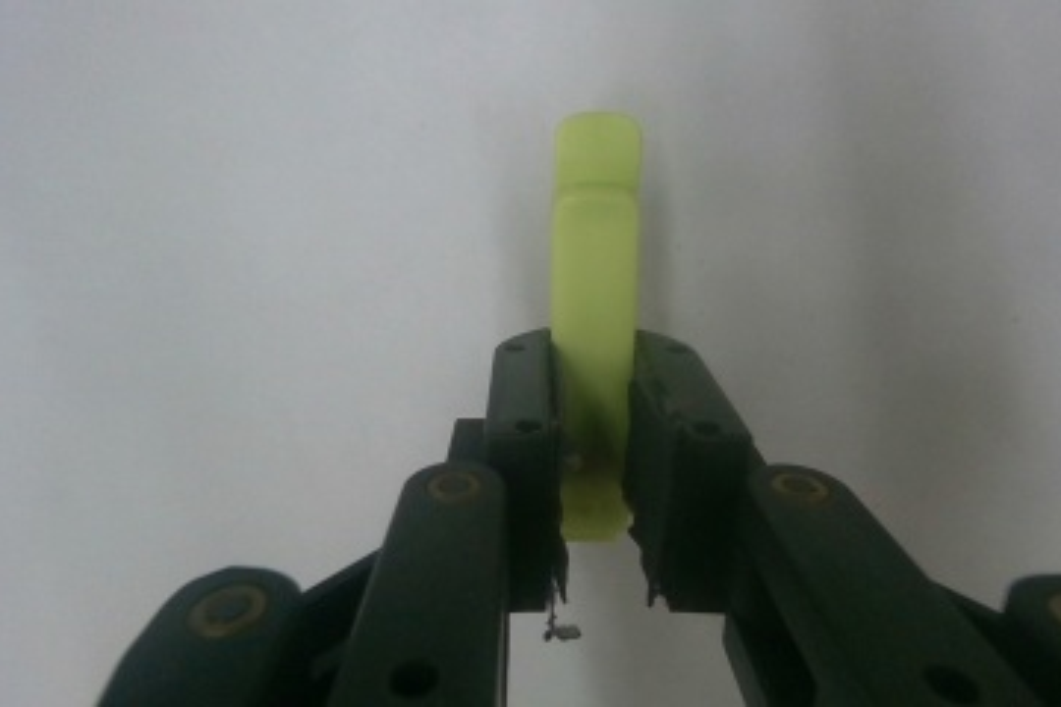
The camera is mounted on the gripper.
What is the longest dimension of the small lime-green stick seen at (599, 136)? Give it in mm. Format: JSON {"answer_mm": 59}
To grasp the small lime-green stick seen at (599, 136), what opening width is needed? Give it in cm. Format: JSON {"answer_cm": 1.1}
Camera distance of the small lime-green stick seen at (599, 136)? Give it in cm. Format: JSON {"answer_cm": 8.3}
